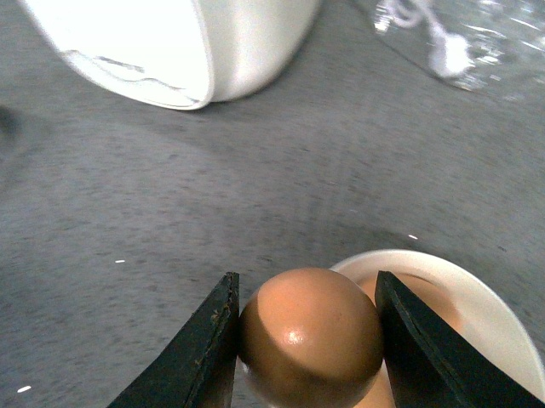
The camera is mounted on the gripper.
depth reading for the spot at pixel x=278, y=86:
12.2 inches
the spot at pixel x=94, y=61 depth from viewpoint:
10.4 inches
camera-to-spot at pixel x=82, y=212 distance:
10.3 inches
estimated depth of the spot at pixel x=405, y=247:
9.1 inches
